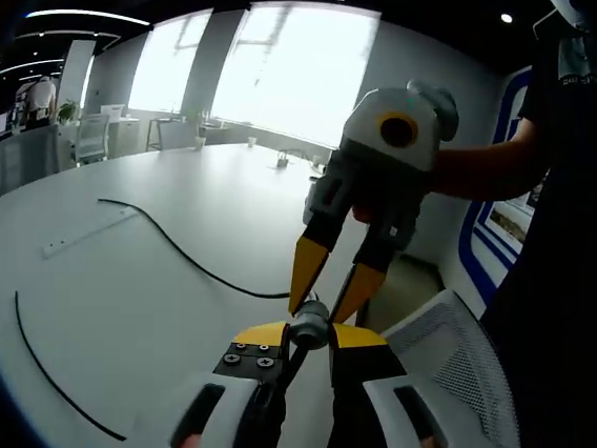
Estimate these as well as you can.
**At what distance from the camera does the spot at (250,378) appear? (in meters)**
I'd estimate 0.06 m.

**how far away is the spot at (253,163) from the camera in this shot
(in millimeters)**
The depth is 1291 mm.

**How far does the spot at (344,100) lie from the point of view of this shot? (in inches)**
Estimated at 86 in.

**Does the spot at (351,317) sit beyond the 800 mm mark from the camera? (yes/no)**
No

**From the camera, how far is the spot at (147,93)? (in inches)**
The spot at (147,93) sits about 117 in away.

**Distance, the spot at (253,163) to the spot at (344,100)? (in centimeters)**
Somewhere around 156 cm.

